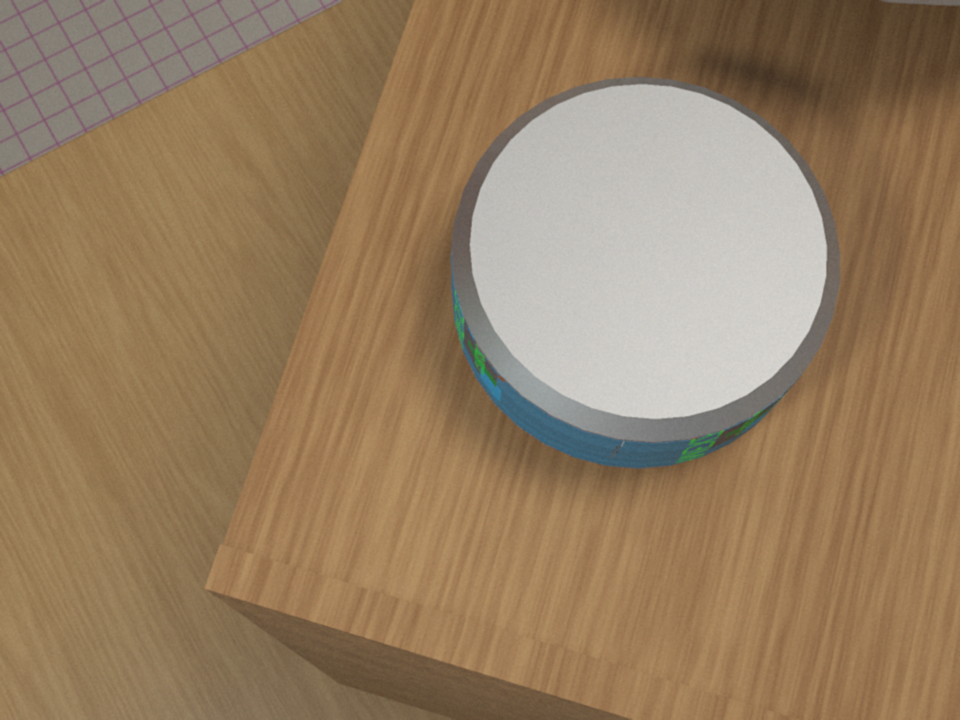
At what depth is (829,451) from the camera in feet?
1.056

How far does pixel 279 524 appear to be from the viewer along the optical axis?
0.315 metres

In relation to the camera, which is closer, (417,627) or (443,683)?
(417,627)

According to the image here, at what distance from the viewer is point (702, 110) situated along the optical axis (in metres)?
0.308

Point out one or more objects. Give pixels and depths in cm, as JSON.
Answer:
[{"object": "can", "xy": [641, 271], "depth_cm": 29.6}]

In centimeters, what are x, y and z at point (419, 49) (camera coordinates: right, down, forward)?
(-1.5, -7.9, 35.0)

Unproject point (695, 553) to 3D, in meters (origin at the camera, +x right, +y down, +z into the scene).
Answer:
(0.049, 0.044, 0.315)

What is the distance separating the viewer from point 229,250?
2.348 ft

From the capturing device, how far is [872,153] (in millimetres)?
344

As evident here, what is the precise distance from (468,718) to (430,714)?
67 millimetres

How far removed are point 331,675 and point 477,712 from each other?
10.0 cm

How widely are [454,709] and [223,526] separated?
0.607 feet

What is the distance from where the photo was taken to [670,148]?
0.305 metres

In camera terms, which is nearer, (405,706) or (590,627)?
(590,627)

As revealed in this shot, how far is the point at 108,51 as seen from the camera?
1.433m

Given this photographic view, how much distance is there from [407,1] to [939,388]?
1.639ft

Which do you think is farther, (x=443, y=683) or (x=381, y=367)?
(x=443, y=683)

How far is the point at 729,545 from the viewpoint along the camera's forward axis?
315 millimetres
